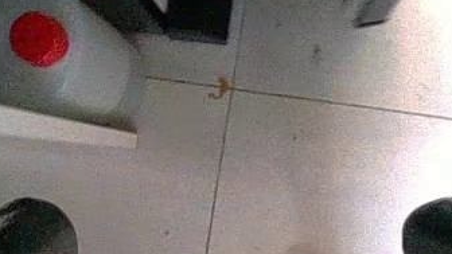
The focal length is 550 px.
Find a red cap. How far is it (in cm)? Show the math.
Pixel: (36, 34)
Edge pixels: (12, 23), (65, 53)
Size in pixels = √((65 - 12)² + (53 - 23)²) = 61 px
Physical size ≈ 4.6 cm
Distance from the camera = focal length × physical size / size in pixels = 550 × 4.6 / 61 = 41.5 cm
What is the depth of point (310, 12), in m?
0.623
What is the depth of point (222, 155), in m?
0.652
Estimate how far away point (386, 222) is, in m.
0.633
